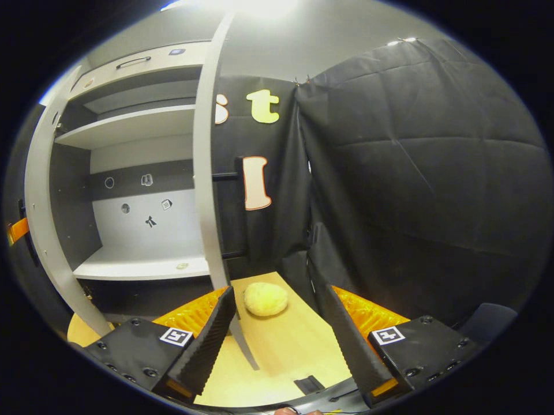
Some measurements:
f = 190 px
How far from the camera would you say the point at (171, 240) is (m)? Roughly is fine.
Roughly 0.57 m from the viewpoint.
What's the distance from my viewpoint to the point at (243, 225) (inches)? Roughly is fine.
I'd estimate 35 in.
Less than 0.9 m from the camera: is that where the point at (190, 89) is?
yep
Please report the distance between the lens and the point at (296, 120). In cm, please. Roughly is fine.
Somewhere near 96 cm.
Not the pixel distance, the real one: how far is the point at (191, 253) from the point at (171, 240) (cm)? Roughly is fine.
Straight line: 9 cm.
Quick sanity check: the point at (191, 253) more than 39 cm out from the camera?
yep
